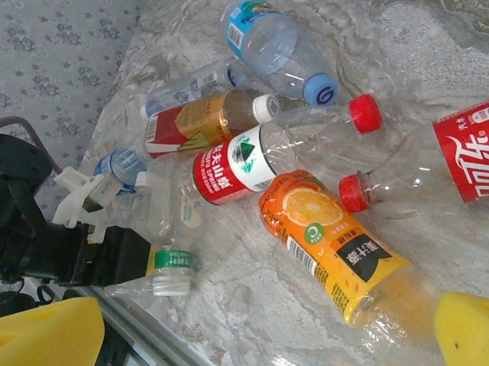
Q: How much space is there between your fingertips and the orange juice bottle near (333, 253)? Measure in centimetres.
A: Distance is 15.6 cm.
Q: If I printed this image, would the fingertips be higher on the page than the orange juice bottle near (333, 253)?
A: No.
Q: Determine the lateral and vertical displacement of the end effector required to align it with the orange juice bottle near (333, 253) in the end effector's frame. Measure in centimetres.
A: It's 4.8 cm right and 7.6 cm down in the gripper's frame.
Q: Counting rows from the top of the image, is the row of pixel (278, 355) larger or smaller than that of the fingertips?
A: The row number is larger for pixel (278, 355).
